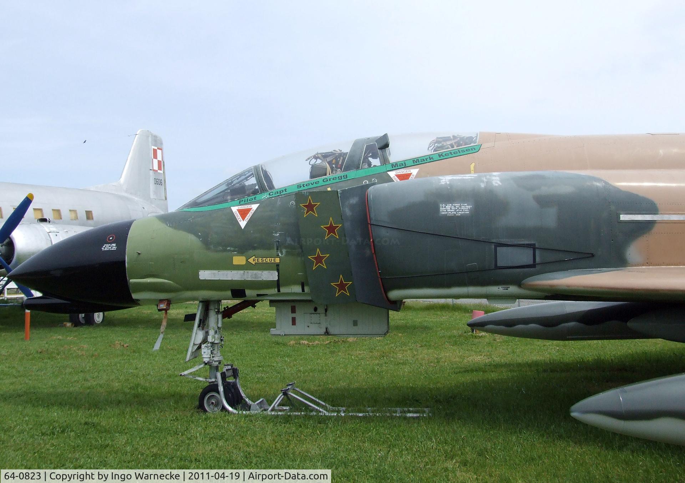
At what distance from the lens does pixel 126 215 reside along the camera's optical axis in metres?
22.4

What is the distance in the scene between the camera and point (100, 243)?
22.2 feet

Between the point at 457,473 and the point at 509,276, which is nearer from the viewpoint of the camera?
the point at 457,473

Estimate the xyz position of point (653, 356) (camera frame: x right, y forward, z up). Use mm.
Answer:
(5563, 10141, -2061)

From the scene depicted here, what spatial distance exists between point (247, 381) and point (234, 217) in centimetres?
316

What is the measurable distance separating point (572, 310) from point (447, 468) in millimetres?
4679

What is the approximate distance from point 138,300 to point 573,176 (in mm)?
5171

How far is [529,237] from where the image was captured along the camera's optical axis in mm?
5926

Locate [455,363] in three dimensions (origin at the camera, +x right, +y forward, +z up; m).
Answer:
(2.00, 10.06, -2.17)

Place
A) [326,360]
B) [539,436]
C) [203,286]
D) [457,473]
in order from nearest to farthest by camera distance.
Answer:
[457,473] < [539,436] < [203,286] < [326,360]

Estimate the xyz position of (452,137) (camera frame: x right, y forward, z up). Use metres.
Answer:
(1.32, 6.84, 1.25)

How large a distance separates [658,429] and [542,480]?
101 cm

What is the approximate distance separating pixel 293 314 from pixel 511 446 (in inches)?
112

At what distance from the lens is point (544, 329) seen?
28.0ft

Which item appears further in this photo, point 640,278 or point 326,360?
point 326,360

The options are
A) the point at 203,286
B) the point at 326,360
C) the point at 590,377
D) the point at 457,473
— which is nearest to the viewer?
the point at 457,473

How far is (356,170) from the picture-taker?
21.6 feet

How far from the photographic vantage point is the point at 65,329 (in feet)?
55.0

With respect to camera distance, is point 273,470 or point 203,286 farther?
point 203,286

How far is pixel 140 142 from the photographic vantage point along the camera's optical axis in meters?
25.8

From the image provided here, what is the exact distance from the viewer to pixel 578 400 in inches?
273

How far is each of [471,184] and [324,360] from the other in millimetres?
5570

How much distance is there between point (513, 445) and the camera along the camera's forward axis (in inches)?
204
